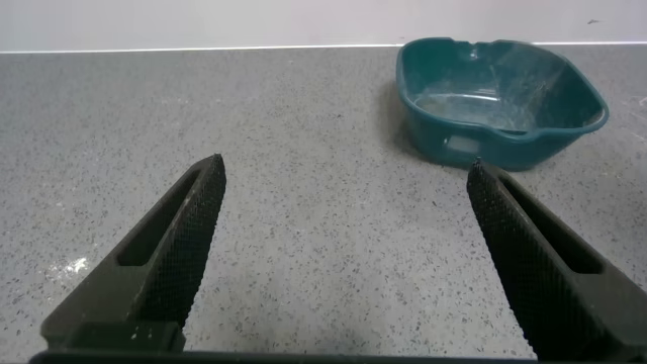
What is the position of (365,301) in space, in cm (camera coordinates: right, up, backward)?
(4.0, -10.0, -27.1)

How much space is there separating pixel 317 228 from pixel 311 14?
416mm

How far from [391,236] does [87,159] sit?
1.232ft

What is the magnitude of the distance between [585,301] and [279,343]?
22.3 centimetres

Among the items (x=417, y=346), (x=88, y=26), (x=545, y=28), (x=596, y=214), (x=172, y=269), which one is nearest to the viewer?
(x=172, y=269)

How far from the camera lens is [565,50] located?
0.580 m

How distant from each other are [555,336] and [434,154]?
0.313 metres

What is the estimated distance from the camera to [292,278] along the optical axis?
28.7 cm

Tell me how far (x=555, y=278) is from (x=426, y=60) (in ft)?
1.401

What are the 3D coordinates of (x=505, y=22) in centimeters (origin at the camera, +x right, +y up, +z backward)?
(34.8, 29.1, -59.6)

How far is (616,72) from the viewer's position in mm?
519

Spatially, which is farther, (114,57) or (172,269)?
(114,57)

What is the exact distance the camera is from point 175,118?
45.6cm

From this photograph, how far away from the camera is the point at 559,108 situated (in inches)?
14.86

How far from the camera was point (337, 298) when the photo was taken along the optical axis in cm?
27.3

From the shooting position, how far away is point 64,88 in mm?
518

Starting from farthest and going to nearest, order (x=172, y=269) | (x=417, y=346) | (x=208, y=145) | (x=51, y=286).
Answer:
(x=208, y=145), (x=51, y=286), (x=417, y=346), (x=172, y=269)

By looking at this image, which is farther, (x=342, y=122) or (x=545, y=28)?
(x=545, y=28)

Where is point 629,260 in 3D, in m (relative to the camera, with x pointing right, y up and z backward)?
(0.280, -0.071, -0.290)

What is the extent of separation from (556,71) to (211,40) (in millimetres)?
535

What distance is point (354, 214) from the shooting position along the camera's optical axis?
334mm

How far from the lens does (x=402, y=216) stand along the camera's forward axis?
13.02 inches

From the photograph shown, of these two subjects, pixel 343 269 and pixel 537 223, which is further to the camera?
pixel 343 269
